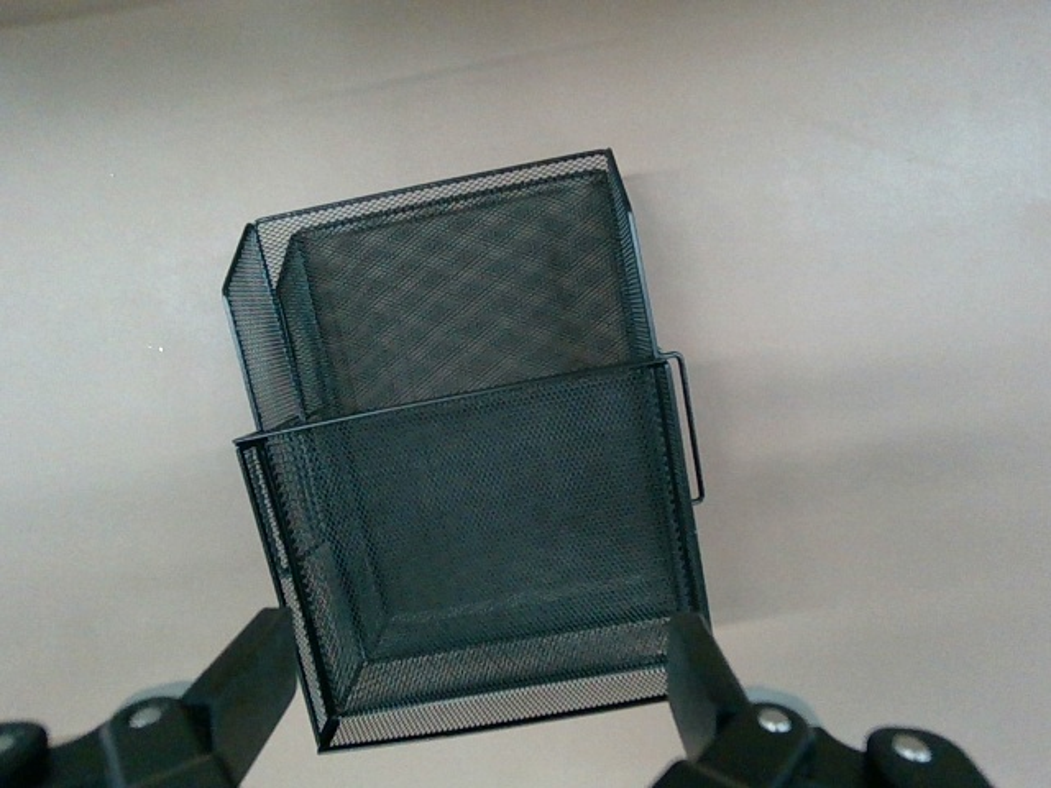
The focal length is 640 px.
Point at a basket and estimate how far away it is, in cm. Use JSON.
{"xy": [465, 458], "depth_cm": 50.6}
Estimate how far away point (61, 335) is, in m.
0.509
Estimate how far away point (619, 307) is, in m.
0.490
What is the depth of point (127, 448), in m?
0.519
